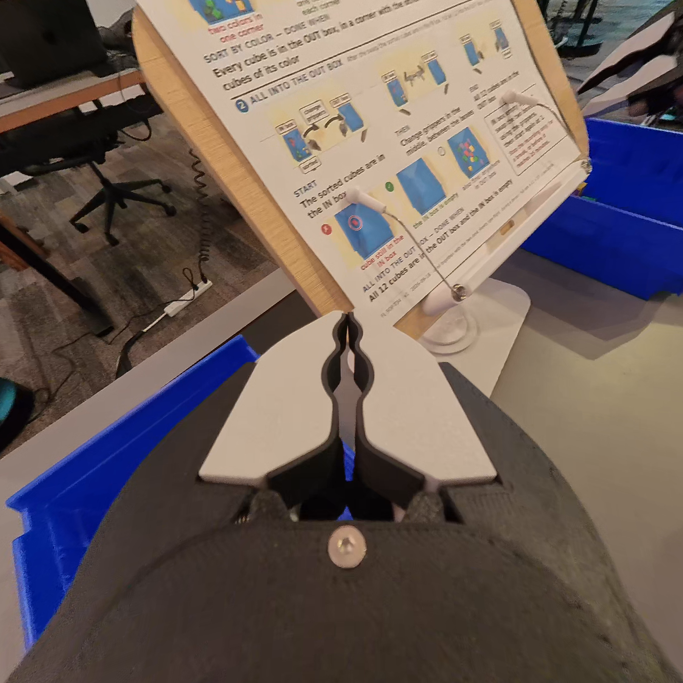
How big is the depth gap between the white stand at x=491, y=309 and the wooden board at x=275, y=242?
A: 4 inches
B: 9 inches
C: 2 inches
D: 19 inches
B
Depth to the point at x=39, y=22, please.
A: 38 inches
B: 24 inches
A
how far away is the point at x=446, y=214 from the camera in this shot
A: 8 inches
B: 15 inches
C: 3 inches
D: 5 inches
A
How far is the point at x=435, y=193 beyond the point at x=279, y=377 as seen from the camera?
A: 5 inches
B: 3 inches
A
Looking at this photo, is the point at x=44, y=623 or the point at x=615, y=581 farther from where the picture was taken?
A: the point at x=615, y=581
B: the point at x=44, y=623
B
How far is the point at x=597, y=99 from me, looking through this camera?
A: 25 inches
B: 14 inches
B
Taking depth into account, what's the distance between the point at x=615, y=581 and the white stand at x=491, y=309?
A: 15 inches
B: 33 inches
A
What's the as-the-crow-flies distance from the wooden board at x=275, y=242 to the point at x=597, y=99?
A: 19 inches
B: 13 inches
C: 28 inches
A
